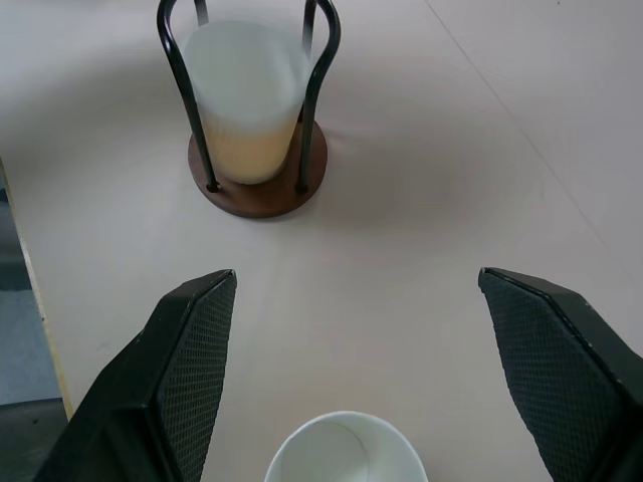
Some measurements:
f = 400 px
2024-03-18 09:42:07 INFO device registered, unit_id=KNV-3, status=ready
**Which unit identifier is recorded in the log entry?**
The recorded unit identifier is KNV-3.

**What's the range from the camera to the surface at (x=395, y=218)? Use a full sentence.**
From the viewpoint of this photo, the surface at (x=395, y=218) is 30.0cm away.

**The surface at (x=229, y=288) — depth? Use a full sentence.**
Measured from the camera, the surface at (x=229, y=288) is 9.8cm away.

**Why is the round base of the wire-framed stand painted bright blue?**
It is brown, not blue.

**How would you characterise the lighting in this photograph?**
The lighting is soft and rather dim, with diffuse shadows on the surface.

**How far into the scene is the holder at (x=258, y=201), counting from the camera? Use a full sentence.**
The photo places the holder at (x=258, y=201) at a depth of 28.7cm.

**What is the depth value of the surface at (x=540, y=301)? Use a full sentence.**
From where the picture was taken, the surface at (x=540, y=301) is about 7.7cm away.

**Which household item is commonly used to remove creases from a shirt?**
A clothes iron.

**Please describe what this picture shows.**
Two dark gripper fingers are positioned above a pale tabletop holding a white, round, open-topped object and a stand with a dark wire frame and a brown base containing a translucent cup-like vessel.

